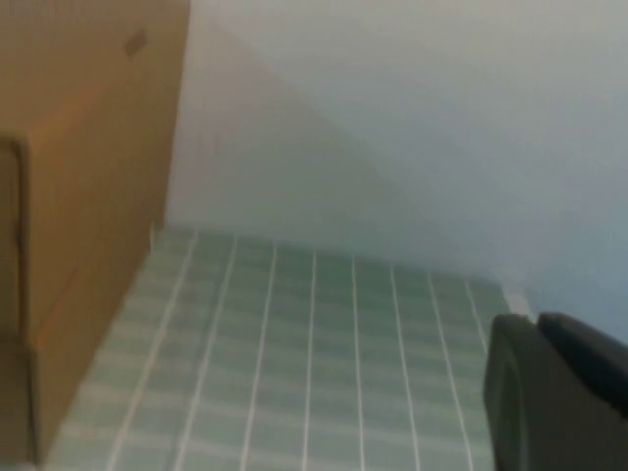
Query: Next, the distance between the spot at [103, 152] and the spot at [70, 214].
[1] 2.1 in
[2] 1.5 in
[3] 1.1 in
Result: 1
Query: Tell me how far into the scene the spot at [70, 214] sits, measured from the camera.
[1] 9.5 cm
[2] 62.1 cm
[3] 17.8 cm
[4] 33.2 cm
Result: 4
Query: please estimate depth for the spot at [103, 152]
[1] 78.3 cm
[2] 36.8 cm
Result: 2
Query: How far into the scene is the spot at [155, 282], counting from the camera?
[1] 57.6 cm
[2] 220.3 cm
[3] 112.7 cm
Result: 1
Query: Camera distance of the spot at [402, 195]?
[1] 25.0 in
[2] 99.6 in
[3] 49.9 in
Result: 1
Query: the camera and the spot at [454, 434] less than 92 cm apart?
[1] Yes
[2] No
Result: 1
